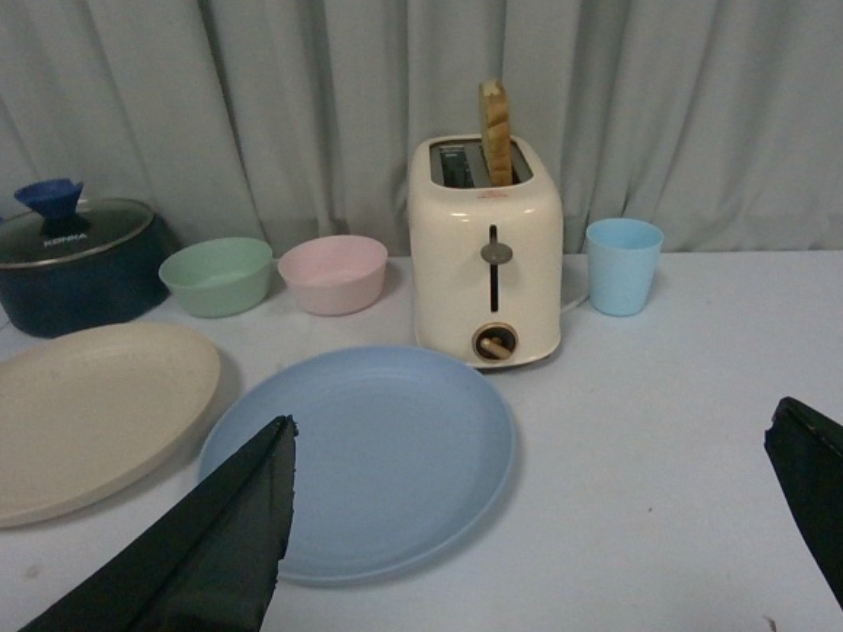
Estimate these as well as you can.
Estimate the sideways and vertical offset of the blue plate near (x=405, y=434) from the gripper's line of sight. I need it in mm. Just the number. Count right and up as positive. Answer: -54, -258
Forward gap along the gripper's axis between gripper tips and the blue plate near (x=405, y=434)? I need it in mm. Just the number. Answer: 262
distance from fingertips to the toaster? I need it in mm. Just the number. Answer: 359
